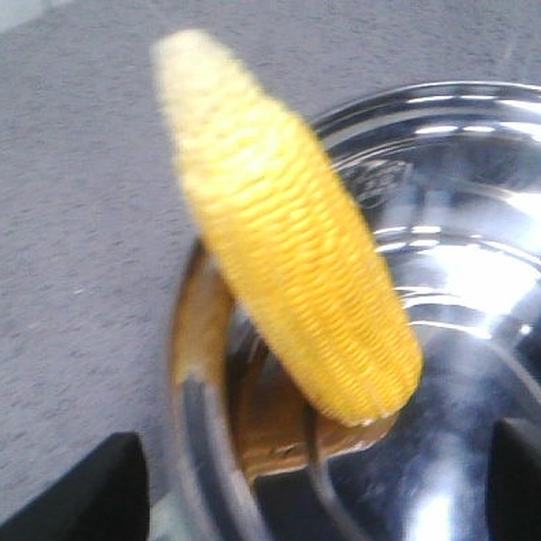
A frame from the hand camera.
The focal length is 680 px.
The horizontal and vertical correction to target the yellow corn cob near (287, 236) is 0.01m to the left and 0.02m up.
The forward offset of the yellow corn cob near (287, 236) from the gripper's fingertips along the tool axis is 0.08m.
